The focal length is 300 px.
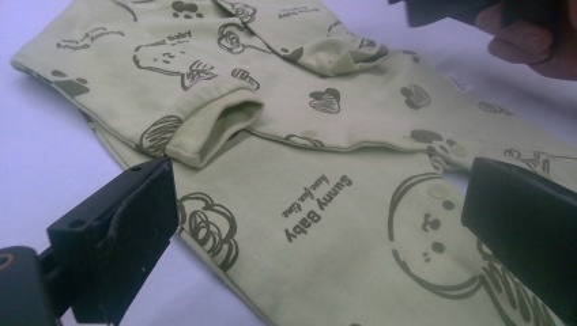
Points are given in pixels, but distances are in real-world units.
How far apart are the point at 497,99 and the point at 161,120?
11.16 inches

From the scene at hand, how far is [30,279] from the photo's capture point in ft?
0.162

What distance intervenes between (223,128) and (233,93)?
26 mm

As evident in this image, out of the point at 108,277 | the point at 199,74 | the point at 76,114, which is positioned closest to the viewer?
the point at 108,277

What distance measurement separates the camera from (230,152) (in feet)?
0.539

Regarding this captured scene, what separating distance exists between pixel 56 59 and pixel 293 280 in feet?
0.664

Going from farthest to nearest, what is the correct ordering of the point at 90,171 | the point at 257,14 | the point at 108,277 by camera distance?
the point at 257,14, the point at 90,171, the point at 108,277

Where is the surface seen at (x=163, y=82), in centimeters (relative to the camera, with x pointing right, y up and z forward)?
(-8.1, 5.3, 19.1)

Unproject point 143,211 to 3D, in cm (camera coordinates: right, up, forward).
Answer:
(-3.6, -1.2, 7.3)

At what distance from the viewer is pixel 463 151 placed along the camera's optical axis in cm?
18.3

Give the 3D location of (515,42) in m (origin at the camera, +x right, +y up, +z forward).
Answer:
(0.192, 0.103, 0.249)

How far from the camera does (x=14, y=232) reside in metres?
0.120

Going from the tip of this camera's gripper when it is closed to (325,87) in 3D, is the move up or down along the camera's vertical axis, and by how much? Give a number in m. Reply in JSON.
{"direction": "up", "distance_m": 0.061}

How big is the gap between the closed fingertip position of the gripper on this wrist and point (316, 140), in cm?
6.6

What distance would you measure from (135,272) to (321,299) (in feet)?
0.242

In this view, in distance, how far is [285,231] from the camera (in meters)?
0.136

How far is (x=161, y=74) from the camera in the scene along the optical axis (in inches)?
7.77

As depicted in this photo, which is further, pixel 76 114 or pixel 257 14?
pixel 257 14

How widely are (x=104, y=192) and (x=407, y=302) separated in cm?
11.6

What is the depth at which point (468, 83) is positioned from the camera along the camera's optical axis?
0.925 ft

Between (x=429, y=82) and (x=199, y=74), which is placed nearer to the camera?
(x=199, y=74)

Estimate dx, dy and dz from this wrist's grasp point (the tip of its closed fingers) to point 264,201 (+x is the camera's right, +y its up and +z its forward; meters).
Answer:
(-0.022, -0.017, 0.034)

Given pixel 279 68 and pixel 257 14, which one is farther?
pixel 257 14

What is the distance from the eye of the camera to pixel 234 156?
163mm

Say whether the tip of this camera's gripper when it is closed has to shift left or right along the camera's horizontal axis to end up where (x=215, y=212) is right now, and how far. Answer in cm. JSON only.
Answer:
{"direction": "left", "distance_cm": 4.4}

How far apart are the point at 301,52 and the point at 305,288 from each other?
0.197m

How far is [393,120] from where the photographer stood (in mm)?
209
